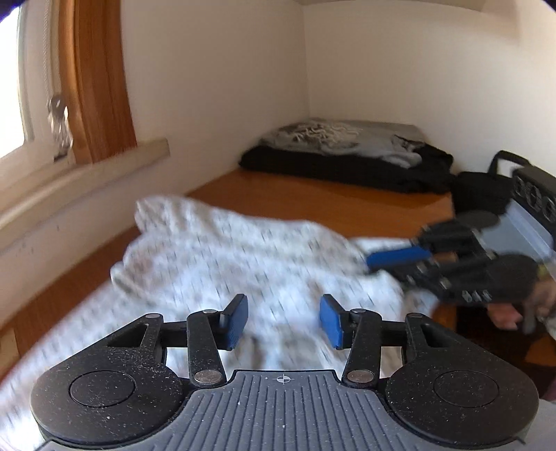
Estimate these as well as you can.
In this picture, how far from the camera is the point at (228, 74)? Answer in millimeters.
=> approx. 438 millimetres
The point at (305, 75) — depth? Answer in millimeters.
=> approx. 679 millimetres
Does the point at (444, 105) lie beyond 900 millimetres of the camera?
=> no
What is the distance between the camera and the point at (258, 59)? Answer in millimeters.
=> approx. 491 millimetres
